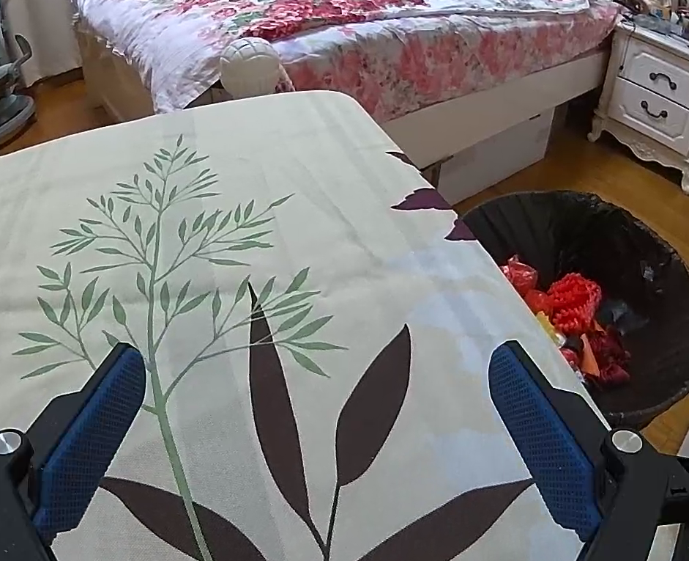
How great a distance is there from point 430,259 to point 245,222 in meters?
0.123

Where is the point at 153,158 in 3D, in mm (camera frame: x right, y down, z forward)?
(-165, -103, 355)

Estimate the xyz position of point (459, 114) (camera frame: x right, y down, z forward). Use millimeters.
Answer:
(288, -400, 1036)

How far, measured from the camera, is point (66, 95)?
2110mm

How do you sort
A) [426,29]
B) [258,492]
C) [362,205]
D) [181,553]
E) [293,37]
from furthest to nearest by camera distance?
[426,29] > [293,37] > [362,205] > [258,492] > [181,553]

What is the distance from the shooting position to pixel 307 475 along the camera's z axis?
0.178m

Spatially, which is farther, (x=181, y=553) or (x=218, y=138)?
(x=218, y=138)

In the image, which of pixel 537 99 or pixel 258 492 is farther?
pixel 537 99

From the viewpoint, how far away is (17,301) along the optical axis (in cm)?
23.3

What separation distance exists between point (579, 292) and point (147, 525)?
40.6 centimetres

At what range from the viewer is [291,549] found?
0.507 feet

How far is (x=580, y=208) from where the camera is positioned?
17.23 inches

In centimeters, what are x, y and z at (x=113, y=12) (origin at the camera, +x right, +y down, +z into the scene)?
(-65.1, -73.8, 98.7)

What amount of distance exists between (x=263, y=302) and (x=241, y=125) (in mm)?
223

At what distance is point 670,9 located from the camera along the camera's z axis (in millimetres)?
1310

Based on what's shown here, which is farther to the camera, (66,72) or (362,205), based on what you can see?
(66,72)

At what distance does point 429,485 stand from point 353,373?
6.6cm

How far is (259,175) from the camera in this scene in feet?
1.099

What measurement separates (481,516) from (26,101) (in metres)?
2.671

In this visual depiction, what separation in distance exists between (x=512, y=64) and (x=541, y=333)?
3.527 ft

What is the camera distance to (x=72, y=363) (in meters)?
0.207

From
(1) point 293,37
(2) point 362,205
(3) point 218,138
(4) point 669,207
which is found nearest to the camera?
(2) point 362,205

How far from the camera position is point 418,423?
0.198 m
